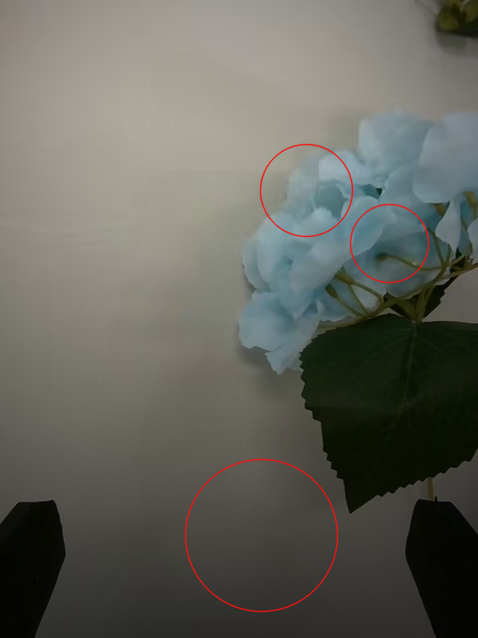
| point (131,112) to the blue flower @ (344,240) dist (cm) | 13.1 |
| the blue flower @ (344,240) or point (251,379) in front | blue flower @ (344,240) |
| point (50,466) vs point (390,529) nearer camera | point (50,466) |
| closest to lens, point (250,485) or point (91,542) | point (91,542) |
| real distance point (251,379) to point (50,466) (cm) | 10.6 |
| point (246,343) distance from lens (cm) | 20.2 |
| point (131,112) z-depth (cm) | 20.5 |
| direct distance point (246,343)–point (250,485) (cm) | 7.8 |
